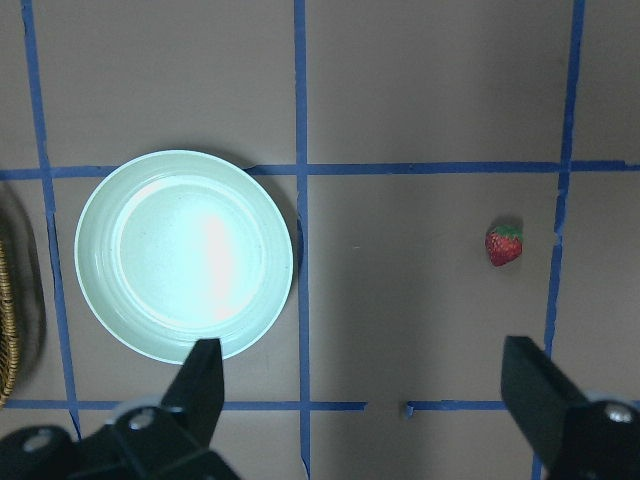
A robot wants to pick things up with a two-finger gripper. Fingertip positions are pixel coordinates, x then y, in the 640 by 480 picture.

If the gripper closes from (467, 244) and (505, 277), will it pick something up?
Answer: No

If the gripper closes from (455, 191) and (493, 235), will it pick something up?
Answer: No

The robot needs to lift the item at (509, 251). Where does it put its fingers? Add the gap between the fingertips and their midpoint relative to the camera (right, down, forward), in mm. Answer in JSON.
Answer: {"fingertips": [[478, 214], [519, 268]], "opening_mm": 65, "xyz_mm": [157, 4, 427]}

